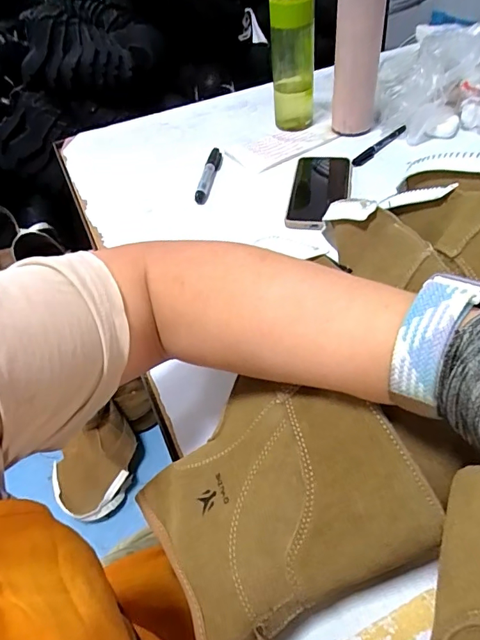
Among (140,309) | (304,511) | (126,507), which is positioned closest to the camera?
(304,511)

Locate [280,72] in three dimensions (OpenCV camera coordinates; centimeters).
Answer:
(6.9, -42.5, 76.0)

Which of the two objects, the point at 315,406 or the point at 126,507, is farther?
the point at 126,507

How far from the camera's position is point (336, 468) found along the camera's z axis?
0.794ft

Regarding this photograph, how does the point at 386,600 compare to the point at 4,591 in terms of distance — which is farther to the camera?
the point at 386,600

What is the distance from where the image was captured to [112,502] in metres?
1.09

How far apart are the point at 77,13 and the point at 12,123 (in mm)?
470

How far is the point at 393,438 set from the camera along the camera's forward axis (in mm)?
240

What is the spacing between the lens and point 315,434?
0.25 m

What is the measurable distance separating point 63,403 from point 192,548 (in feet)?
0.37

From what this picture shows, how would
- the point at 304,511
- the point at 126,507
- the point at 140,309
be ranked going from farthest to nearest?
the point at 126,507 → the point at 140,309 → the point at 304,511

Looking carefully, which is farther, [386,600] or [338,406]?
[386,600]

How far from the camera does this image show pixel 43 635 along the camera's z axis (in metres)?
0.19

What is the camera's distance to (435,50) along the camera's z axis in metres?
0.66

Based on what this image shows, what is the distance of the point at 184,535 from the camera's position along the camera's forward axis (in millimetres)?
273

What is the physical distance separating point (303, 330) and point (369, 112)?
62.9 cm

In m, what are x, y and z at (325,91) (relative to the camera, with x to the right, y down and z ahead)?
(0.181, -0.481, 0.931)

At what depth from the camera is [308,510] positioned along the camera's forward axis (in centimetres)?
24.0

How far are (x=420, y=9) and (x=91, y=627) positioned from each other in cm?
165.6

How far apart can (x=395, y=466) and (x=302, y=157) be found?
569 mm

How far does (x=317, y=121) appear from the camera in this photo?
2.563 ft

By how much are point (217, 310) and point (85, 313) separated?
72 millimetres

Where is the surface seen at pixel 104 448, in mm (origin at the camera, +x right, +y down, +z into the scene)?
(-326, 312, 1092)
